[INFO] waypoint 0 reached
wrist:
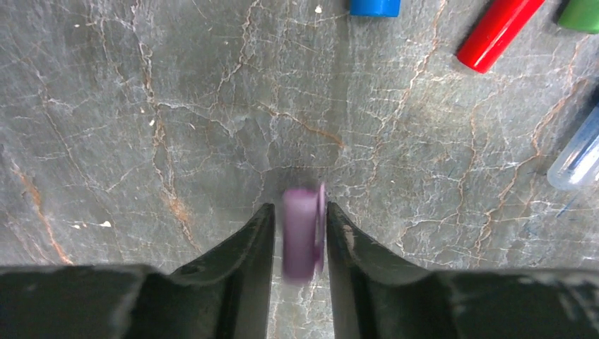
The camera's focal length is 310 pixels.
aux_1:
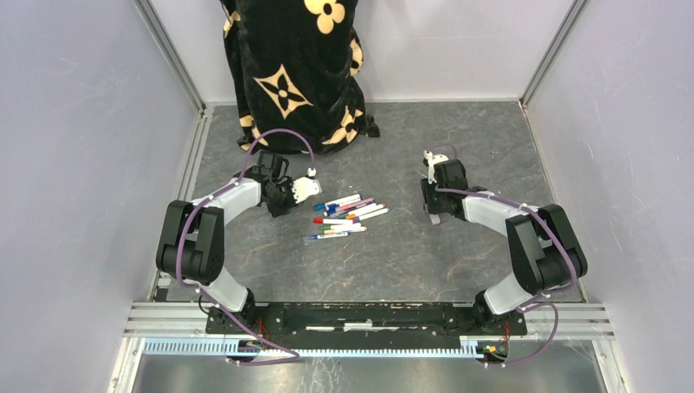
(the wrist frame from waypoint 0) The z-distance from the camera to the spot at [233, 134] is 14.6 cm.
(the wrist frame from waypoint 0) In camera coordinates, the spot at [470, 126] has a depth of 12.5 cm.
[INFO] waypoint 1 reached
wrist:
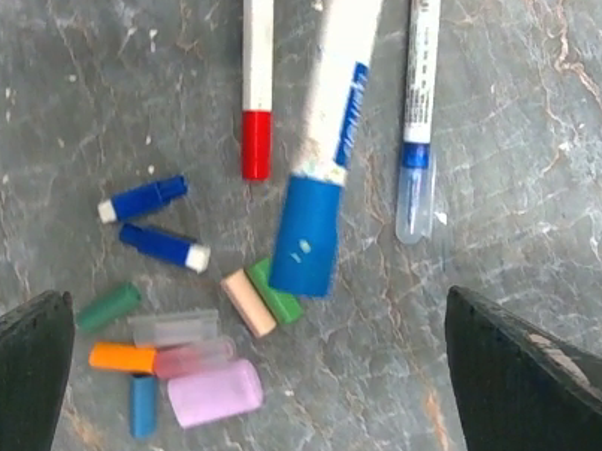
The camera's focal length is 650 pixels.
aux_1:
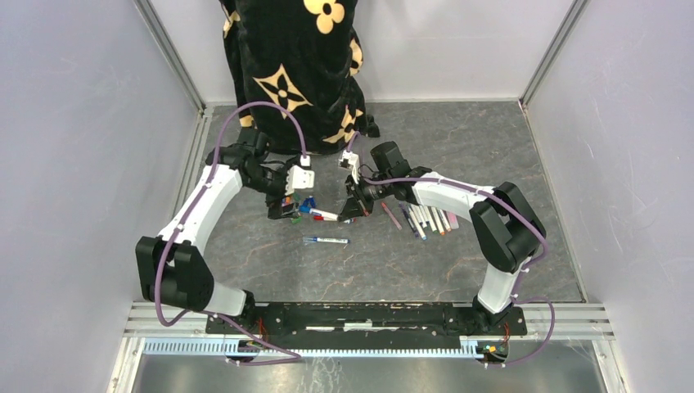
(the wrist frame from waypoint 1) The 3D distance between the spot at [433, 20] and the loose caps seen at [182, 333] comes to 17.3 cm.
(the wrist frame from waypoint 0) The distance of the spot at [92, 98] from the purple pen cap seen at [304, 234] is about 12.5 cm.
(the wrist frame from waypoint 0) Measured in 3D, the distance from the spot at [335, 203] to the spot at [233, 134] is 6.0 cm.
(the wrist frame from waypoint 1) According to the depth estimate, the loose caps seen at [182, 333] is 29.3 cm from the camera.
